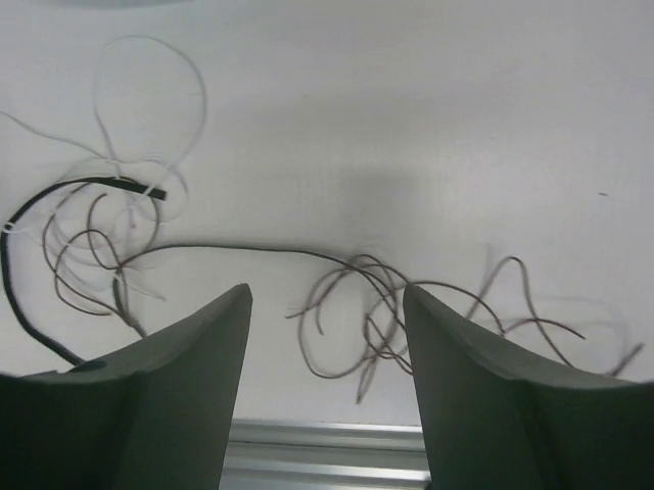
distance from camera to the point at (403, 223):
298 mm
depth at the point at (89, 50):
308 mm
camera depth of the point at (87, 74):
311 mm
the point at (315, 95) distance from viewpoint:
291 mm
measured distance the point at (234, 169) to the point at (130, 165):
88 mm
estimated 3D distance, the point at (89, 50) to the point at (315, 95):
183 mm
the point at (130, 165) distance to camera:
319 mm
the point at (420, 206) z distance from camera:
294 mm
